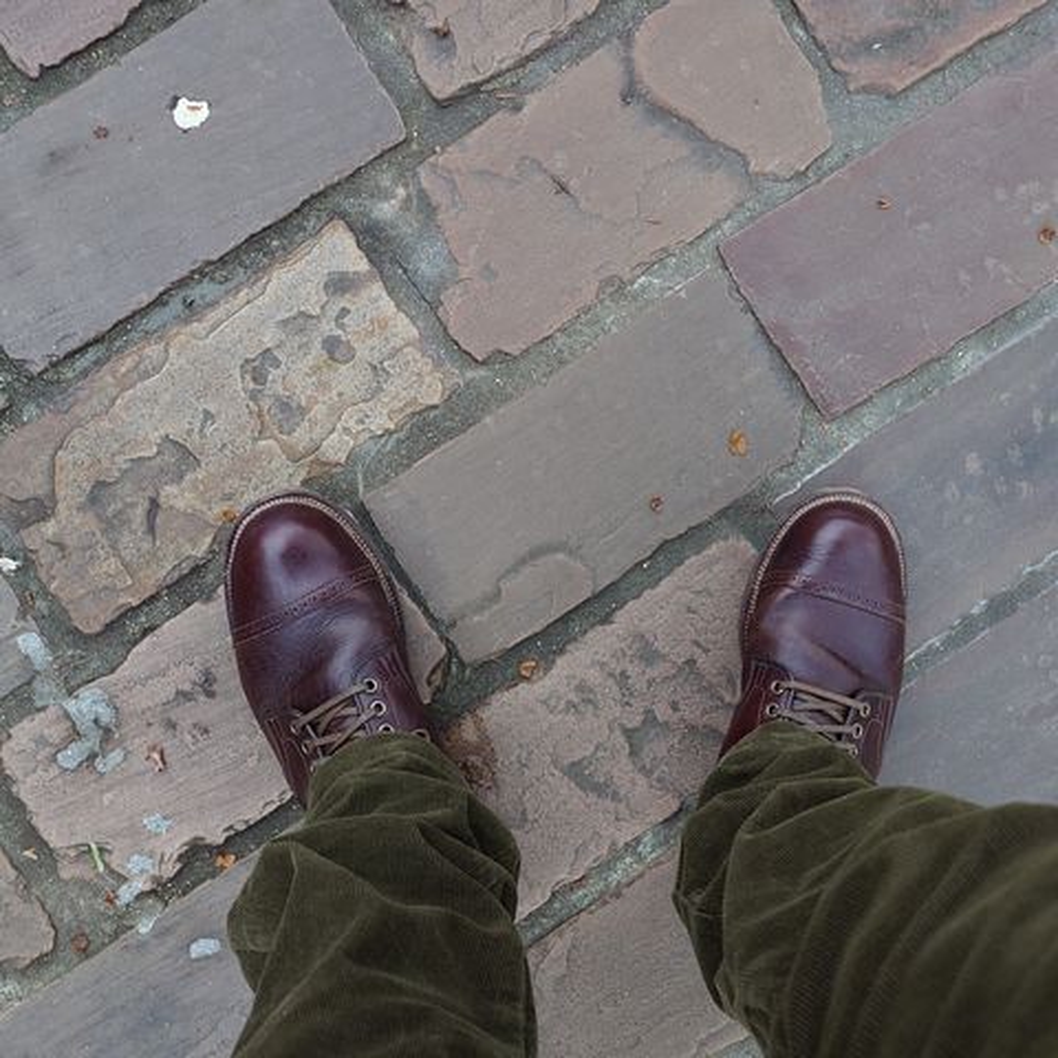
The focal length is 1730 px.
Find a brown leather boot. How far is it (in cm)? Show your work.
Position in the image: (316, 633)
Opposite edges: (281, 497), (342, 746)
Size in the image = √((342 - 281)² + (746 - 497)²) = 256 px
Real size ≈ 15.2 cm
Distance from the camera = focal length · real size / size in the image = 1730 · 15.2 / 256 = 102.7 cm
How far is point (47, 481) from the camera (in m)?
1.024
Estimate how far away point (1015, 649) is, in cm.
104.6
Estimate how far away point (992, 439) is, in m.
1.035
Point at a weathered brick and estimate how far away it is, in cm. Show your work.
Position in the image: (591, 470)
Opposite edges: (419, 585), (763, 347)
Size in the image = √((763 - 419)² + (585 - 347)²) = 418 px
Real size ≈ 25.0 cm
Distance from the camera = focal length · real size / size in the image = 1730 · 25.0 / 418 = 103.5 cm
